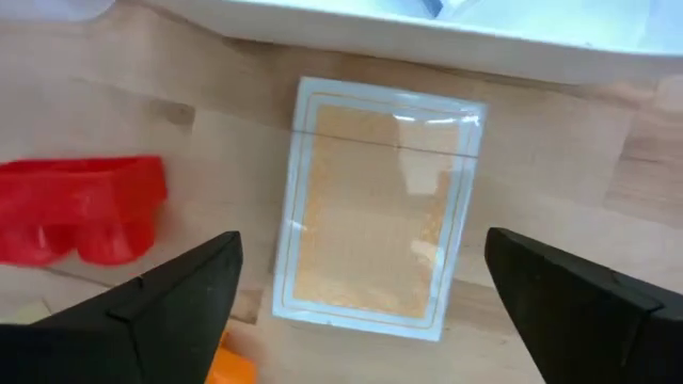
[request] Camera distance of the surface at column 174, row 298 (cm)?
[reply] 6.9 centimetres
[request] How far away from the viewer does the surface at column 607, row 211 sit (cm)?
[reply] 14.1 centimetres
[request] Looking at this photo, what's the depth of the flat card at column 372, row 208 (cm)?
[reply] 12.8 centimetres
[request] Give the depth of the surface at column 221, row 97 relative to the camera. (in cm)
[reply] 14.2 centimetres
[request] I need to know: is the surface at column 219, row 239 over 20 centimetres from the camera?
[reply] nope
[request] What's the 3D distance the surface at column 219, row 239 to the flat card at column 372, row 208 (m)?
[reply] 0.056 metres
